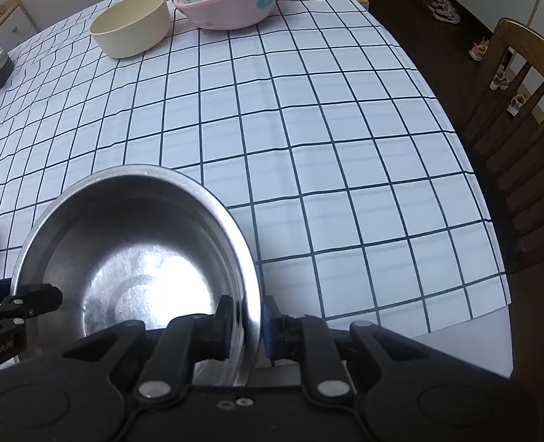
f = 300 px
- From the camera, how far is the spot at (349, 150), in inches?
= 10.1
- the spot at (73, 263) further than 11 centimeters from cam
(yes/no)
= yes
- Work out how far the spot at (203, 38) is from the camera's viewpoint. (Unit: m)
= 0.343
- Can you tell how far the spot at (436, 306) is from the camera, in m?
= 0.198
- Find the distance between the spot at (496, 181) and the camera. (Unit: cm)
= 61.3
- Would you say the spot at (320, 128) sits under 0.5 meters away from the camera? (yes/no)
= yes
